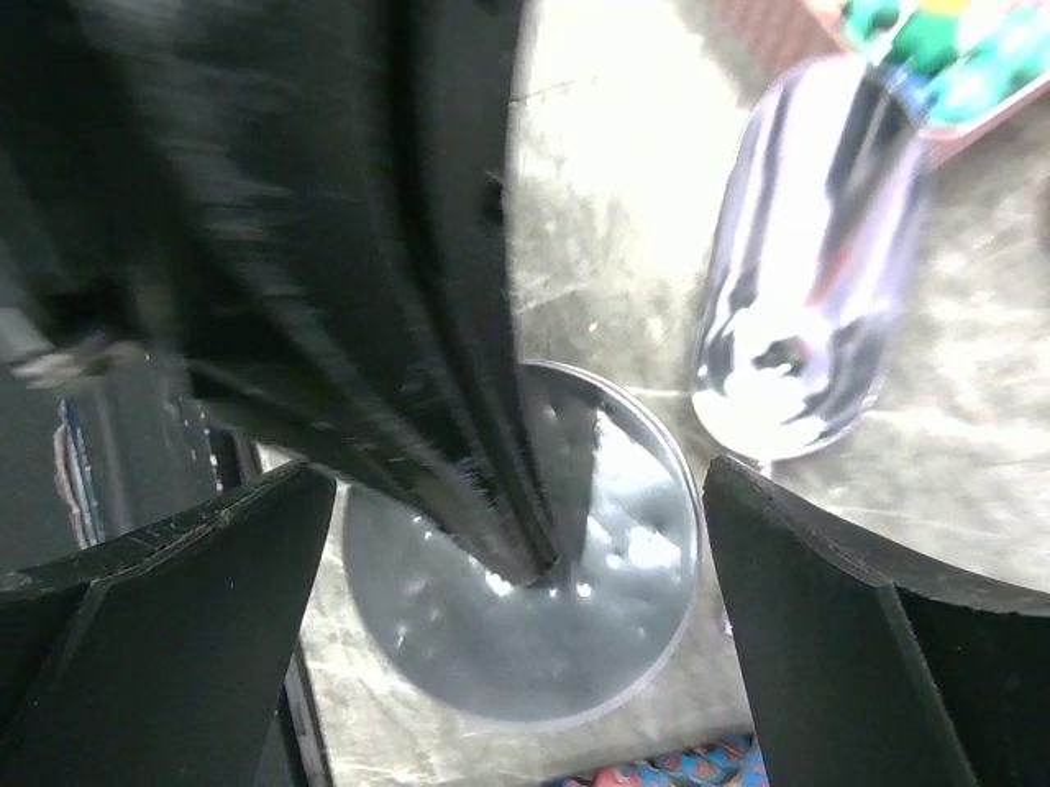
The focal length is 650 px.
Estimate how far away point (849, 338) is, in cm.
19.5
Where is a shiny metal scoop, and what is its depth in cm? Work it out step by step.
Pixel: (826, 205)
Edges: (754, 459), (866, 67)
Span in the image = √((866 - 754)² + (459 - 67)²) = 408 px
Actual span ≈ 11.6 cm
Depth = focal length · actual span / span in the image = 650 · 11.6 / 408 = 18.5 cm
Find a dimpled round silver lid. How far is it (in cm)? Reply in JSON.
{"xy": [545, 656], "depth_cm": 14.2}
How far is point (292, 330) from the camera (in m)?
0.078
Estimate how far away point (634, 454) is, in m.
0.144
